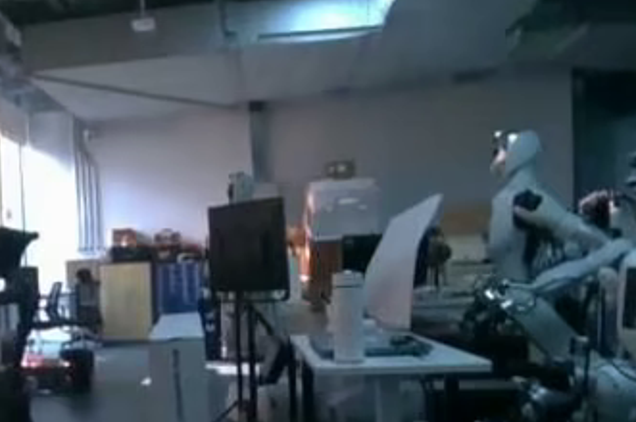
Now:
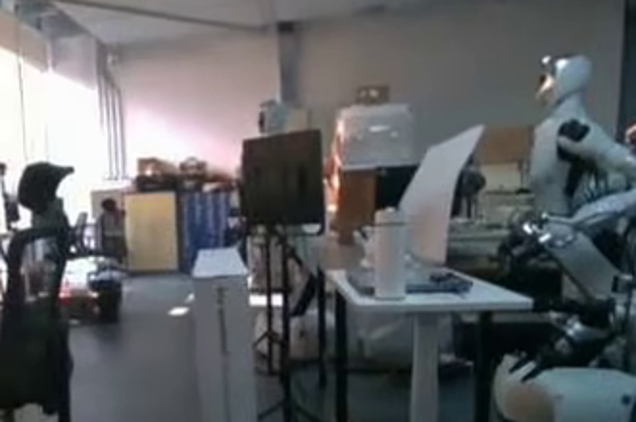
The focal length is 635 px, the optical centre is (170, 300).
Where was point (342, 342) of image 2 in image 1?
[310, 409]
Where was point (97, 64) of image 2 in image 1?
[73, 138]
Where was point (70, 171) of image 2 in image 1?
[34, 237]
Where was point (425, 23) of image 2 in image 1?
[388, 104]
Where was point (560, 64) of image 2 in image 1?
[510, 138]
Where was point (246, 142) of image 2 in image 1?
[211, 210]
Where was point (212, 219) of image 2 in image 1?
[187, 289]
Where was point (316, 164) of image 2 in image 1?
[278, 229]
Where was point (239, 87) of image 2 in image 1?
[211, 161]
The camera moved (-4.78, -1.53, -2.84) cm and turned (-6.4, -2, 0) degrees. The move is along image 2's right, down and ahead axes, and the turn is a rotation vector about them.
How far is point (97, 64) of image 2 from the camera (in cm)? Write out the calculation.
Same point in image 1: (73, 138)
Lens distortion: small
Corrected for the turn = (73, 138) rotated by (6.4, 2, 0) degrees = (93, 61)
Shift in x = 93 - 97 = -4 px, too small to triangulate
Depth ~ 795.2 cm
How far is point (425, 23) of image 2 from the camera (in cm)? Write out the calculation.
Same point in image 1: (388, 104)
Lens distortion: small
Corrected for the turn = (388, 104) rotated by (6.4, 2, 0) degrees = (423, 20)
Shift in y = 20 - 23 = -3 px, too small to triangulate
Depth ~ 746.8 cm
